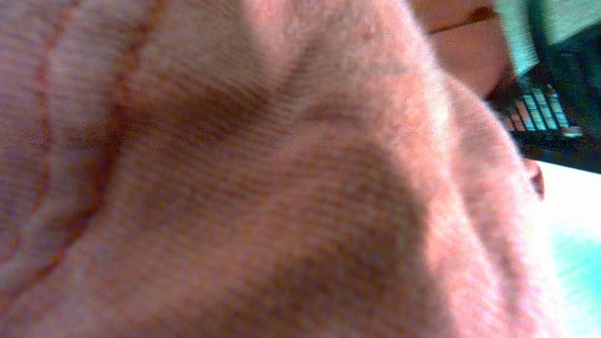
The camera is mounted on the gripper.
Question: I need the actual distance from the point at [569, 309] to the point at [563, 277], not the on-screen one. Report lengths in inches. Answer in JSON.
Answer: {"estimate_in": 1.1}

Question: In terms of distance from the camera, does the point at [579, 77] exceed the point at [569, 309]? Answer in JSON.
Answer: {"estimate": false}

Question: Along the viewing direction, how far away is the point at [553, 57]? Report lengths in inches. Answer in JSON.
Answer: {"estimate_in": 5.4}

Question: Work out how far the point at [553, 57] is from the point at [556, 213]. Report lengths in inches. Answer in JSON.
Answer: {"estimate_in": 5.7}

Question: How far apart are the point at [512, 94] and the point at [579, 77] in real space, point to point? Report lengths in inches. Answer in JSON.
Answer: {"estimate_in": 1.6}

